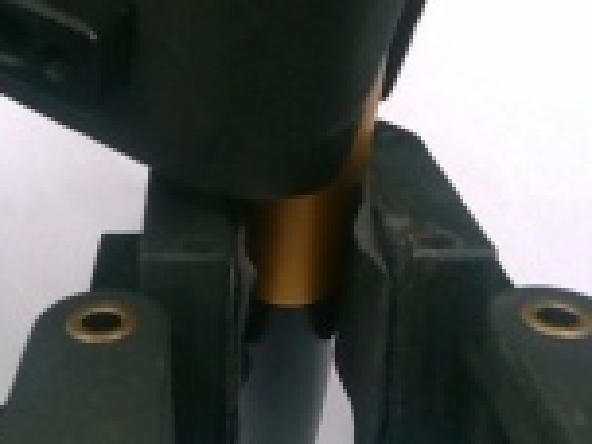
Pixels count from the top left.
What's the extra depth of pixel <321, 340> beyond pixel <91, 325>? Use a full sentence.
Compared with pixel <91, 325>, pixel <321, 340> is farther from the lens by 3.6 cm.
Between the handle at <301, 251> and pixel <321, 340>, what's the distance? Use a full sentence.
Measured in 3D, the distance from the handle at <301, 251> to pixel <321, 340> is 1.6 cm.
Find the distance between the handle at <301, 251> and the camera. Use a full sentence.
The depth at the handle at <301, 251> is 11.0 cm.
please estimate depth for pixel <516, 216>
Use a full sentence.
The picture puts pixel <516, 216> at a depth of 26.5 cm.
